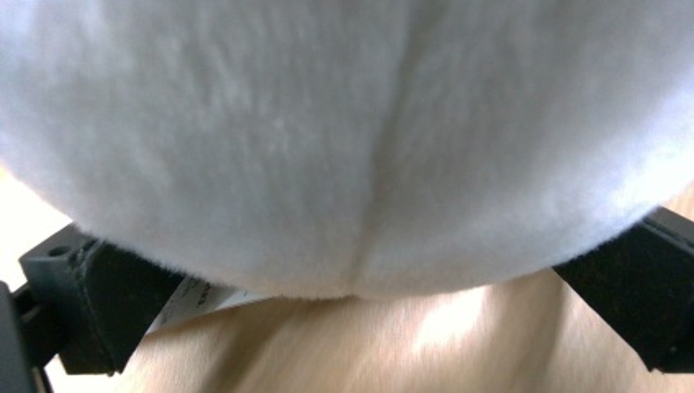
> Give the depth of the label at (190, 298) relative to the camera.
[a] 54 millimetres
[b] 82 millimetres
b
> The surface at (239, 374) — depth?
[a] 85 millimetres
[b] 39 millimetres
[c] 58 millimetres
a
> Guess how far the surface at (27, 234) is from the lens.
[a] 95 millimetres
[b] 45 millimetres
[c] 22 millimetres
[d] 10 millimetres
a
